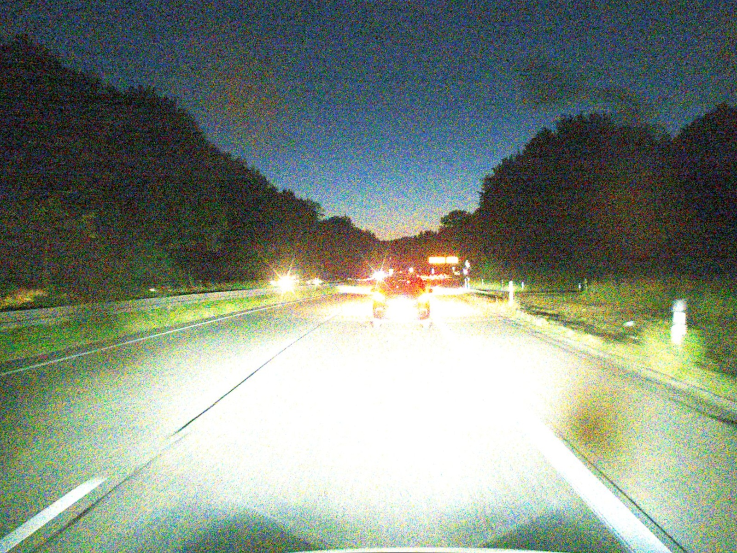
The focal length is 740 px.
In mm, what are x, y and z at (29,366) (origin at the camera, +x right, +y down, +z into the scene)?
(-5681, 1439, 12707)

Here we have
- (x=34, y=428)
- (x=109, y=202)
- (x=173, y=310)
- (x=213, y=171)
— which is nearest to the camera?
(x=34, y=428)

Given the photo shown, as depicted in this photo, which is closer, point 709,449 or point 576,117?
point 709,449

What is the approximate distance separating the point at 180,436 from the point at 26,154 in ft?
155

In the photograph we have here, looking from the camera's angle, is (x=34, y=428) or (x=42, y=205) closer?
(x=34, y=428)

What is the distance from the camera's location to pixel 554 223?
7361 centimetres

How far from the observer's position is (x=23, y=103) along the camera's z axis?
49380 mm

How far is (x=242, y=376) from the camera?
11.3 metres

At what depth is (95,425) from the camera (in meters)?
7.71

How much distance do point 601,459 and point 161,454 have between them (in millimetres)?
3829

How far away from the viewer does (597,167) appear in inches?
2711

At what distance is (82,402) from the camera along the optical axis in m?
9.05

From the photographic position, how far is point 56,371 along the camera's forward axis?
12079 mm

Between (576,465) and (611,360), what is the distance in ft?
28.2

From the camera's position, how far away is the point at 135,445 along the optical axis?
688 cm

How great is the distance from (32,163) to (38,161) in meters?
1.48

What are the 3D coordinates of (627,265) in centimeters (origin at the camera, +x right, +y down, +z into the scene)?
(2302, -96, 6520)

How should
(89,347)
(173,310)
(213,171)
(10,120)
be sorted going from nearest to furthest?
(89,347)
(173,310)
(10,120)
(213,171)

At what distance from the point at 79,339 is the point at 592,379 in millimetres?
10674

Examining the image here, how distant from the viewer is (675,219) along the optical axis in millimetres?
62385

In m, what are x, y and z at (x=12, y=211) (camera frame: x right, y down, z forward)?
(-21.37, -3.74, 45.50)

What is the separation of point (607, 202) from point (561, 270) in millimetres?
10077

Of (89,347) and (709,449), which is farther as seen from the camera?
(89,347)
